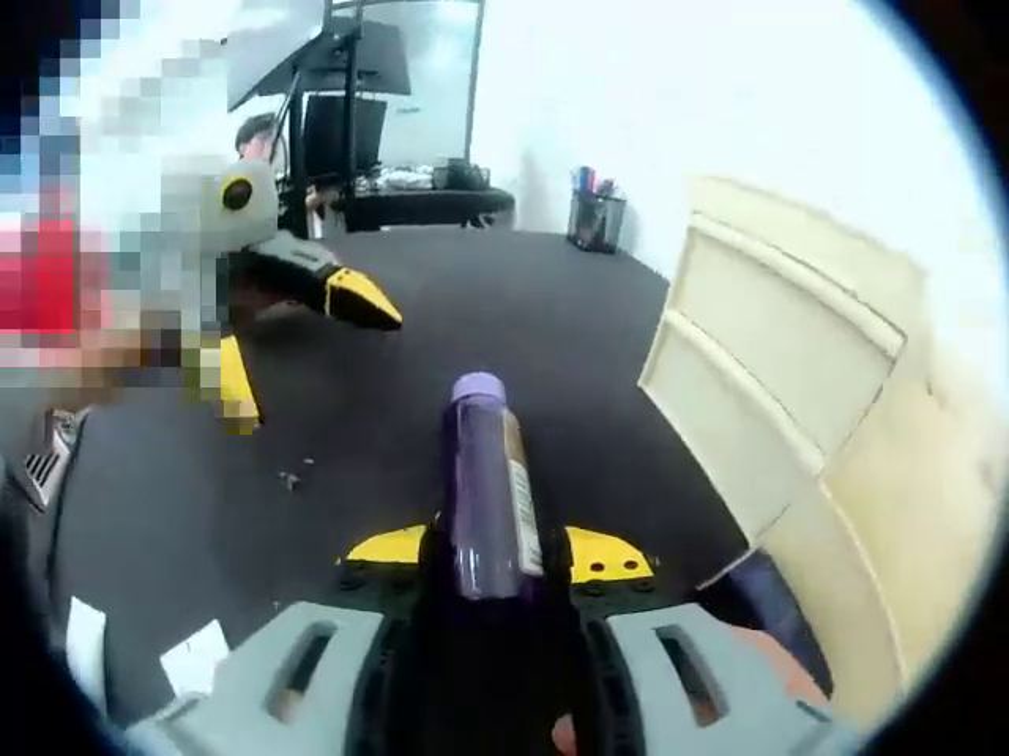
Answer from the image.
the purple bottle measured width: 27mm
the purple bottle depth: 99mm
